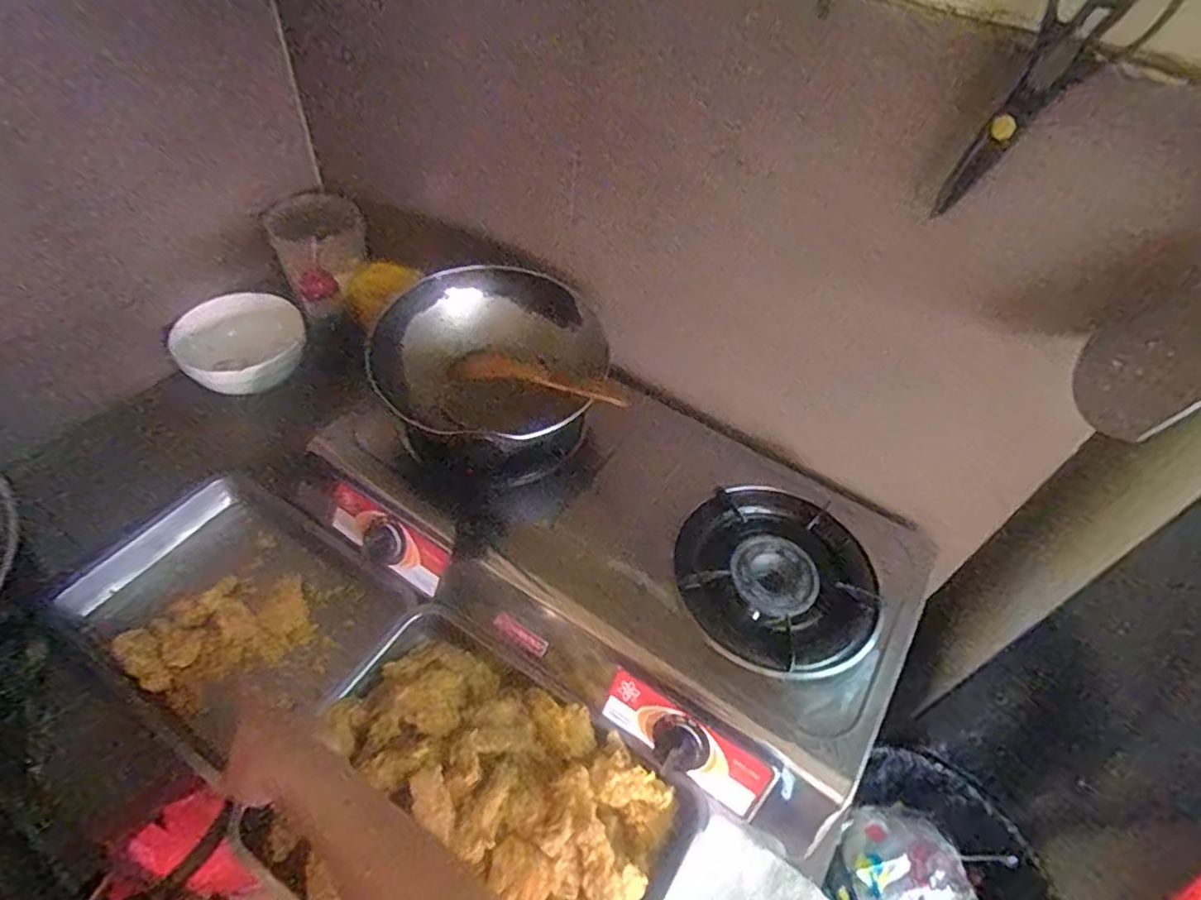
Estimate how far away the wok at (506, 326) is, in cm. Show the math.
Edges: (364, 355), (610, 355)
Actual size ≈ 31.8 cm
Apparent size = 610 − 364 = 246 px
Focal length ≈ 640 px
Depth = focal length × actual size ÷ apparent size = 640 × 31.8 ÷ 246 = 82.7 cm
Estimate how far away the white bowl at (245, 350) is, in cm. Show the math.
Edges: (166, 342), (307, 342)
Actual size ≈ 22.3 cm
Apparent size = 307 − 166 = 141 px
Depth = focal length × actual size ÷ apparent size = 640 × 22.3 ÷ 141 = 101.2 cm
